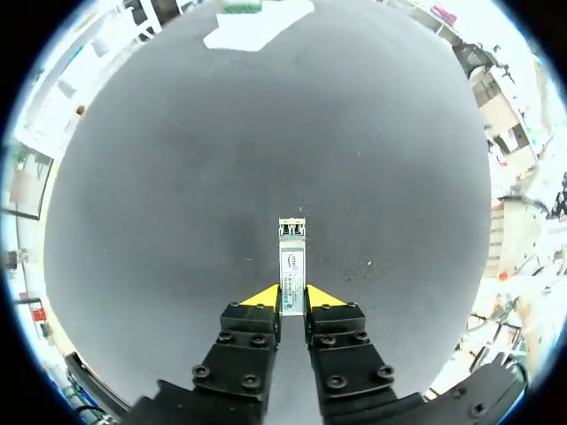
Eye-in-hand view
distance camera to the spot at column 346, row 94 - 146 mm
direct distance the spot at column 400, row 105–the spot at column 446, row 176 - 92 mm
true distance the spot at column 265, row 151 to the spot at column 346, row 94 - 102 mm
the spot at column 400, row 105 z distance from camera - 152 mm
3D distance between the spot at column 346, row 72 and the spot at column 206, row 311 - 258 mm
